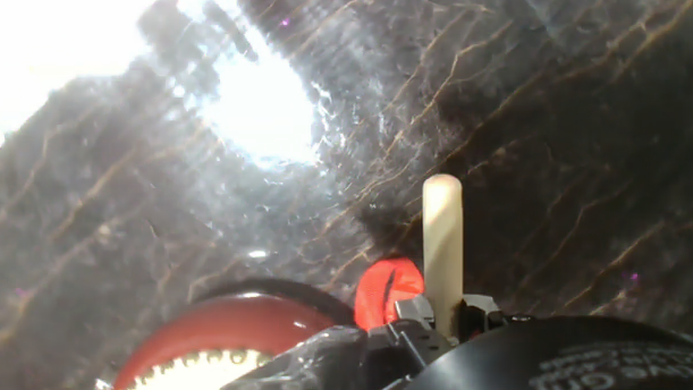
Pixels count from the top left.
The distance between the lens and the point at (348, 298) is 39.1 cm.
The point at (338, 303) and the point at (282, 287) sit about 4.4 cm from each other.
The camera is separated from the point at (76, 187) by 37.7 cm.
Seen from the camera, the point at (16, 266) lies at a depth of 38.7 cm.
